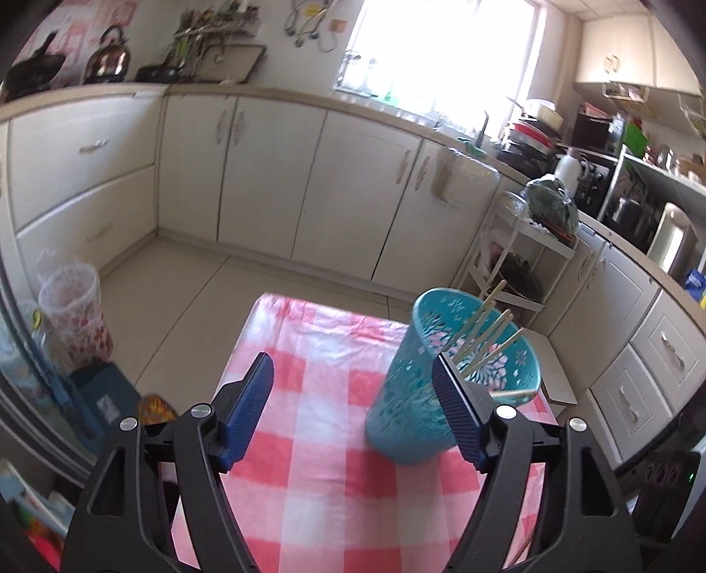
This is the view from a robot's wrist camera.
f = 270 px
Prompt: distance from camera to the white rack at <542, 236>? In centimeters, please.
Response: 79

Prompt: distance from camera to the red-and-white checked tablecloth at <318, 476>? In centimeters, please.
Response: 21

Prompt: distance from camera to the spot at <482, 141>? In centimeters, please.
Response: 134

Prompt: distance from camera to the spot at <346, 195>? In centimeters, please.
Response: 104

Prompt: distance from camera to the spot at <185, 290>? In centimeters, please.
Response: 95

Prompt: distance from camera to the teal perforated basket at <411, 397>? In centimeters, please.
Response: 20

